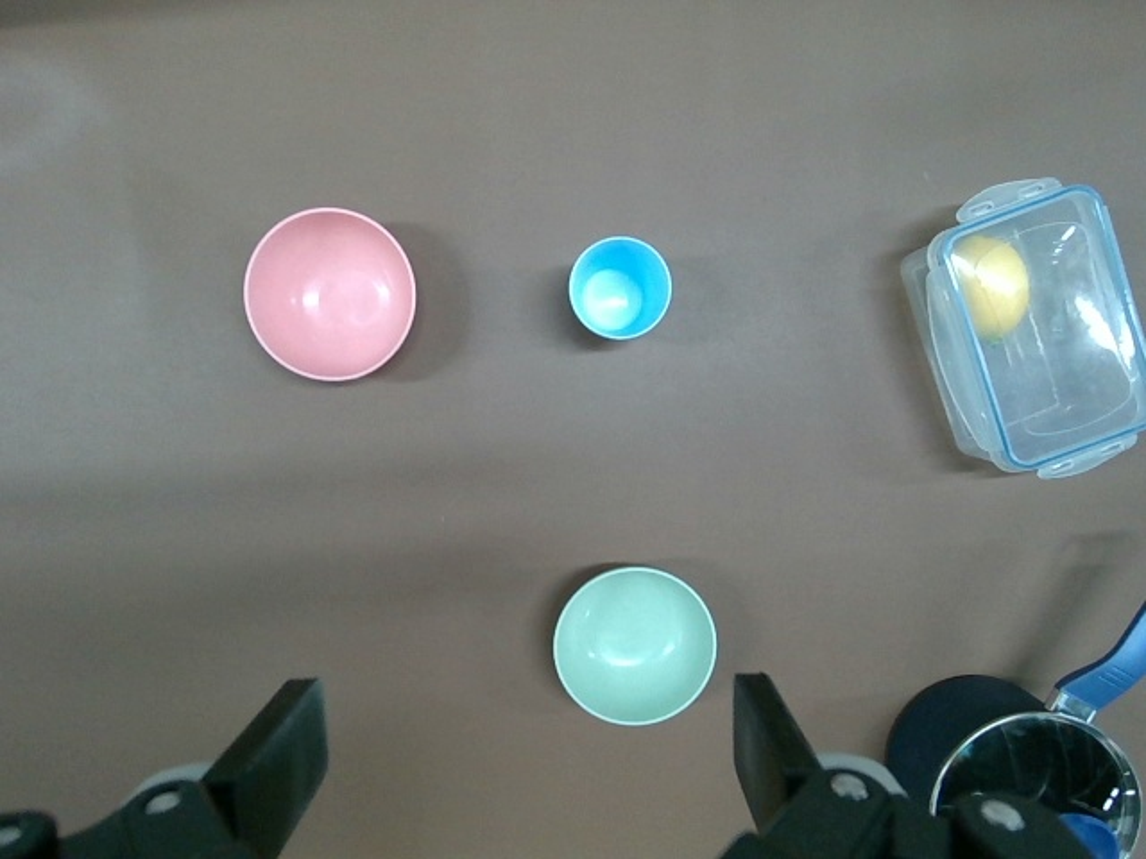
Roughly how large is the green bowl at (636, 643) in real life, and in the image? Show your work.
Actual size ≈ 13.8 cm
Edge pixels: (554, 646), (717, 646)
Size in the image = 717 − 554 = 163 px
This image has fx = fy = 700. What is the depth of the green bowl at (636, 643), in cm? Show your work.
Depth = focal length × actual size ÷ size in the image = 700 × 13.8 ÷ 163 = 59.3 cm
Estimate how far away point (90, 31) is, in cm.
57.0
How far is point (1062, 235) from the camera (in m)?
0.552
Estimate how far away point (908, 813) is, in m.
0.103
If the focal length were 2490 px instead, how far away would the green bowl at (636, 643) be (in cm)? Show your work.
Depth = focal length × actual size ÷ size in the image = 2490 × 13.8 ÷ 163 = 210.8 cm
